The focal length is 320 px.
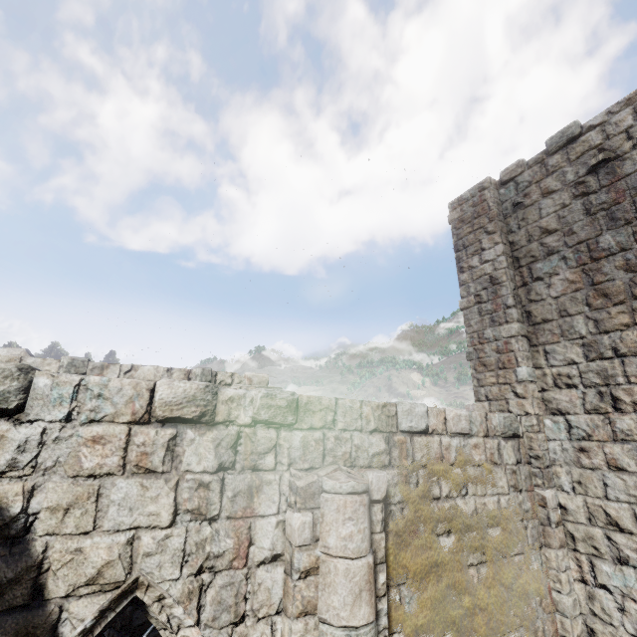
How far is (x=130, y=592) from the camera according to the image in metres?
2.94

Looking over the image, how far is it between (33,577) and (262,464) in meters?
2.07

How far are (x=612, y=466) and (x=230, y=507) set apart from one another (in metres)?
6.44

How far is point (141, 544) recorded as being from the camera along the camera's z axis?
9.91ft

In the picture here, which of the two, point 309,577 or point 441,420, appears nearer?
point 309,577

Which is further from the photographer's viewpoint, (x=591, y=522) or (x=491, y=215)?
(x=491, y=215)

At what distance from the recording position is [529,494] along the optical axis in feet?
20.0

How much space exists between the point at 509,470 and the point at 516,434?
0.71 metres

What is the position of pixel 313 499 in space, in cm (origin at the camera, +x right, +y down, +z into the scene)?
(-6, 211, 372)

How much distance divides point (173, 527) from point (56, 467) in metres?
1.22

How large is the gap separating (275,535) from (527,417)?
5.64 meters

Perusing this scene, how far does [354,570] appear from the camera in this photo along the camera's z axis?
3434 mm

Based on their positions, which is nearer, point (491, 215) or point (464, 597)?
point (464, 597)

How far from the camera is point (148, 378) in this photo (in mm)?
6953

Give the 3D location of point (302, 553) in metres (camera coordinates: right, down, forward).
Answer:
(-0.18, 2.59, 3.50)

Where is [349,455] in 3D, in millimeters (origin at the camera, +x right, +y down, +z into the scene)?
(430, 1877, 4367)

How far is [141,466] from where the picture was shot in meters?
3.18

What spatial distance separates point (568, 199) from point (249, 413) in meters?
7.84

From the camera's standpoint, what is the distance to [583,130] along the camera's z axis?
6844 millimetres

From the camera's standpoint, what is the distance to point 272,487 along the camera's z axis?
3.75m

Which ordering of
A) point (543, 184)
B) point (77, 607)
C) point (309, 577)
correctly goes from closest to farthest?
point (77, 607) < point (309, 577) < point (543, 184)

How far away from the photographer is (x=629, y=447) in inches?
212

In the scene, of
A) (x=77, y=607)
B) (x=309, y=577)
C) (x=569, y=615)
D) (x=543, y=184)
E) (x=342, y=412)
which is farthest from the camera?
(x=543, y=184)
